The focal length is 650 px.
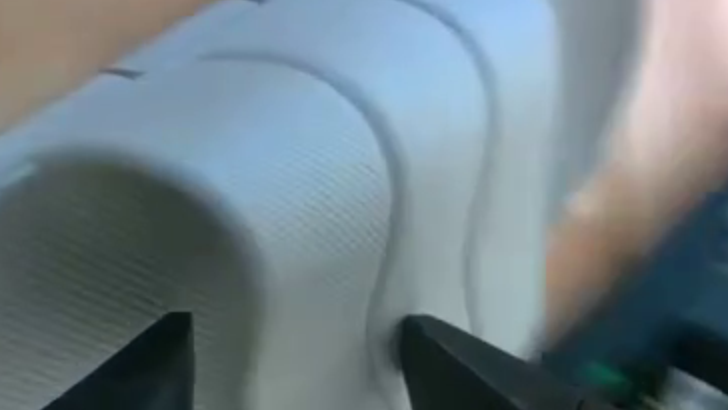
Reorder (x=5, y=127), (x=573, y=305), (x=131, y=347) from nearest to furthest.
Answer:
(x=131, y=347), (x=5, y=127), (x=573, y=305)

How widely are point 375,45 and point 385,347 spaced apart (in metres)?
0.053

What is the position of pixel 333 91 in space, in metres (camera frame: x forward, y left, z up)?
(0.104, 0.005, 0.018)

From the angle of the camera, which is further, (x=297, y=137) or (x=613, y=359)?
(x=613, y=359)

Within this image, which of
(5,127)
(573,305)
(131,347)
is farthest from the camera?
(573,305)

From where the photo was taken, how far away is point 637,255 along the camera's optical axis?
261mm

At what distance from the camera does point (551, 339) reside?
0.245 meters

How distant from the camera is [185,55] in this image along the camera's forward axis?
109 millimetres

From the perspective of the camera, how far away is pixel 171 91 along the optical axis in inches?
3.98

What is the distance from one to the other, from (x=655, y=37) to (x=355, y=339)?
154 millimetres

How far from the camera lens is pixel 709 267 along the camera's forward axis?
25.2 centimetres

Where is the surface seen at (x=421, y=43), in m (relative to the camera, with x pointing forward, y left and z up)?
(0.117, -0.009, 0.028)

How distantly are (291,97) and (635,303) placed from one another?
0.194 m

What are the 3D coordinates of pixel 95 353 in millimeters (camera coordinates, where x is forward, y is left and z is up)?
(107, 47, -26)

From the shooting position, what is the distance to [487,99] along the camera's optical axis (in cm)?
12.8

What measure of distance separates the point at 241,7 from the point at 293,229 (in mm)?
47

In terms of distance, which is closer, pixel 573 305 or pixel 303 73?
pixel 303 73

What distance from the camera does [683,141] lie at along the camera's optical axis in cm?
25.0

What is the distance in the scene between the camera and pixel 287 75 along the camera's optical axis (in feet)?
0.341

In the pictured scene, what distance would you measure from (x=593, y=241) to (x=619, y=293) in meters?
0.034

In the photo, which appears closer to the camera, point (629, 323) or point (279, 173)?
point (279, 173)

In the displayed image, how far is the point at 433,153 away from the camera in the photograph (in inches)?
4.54

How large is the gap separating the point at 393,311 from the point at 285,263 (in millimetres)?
29
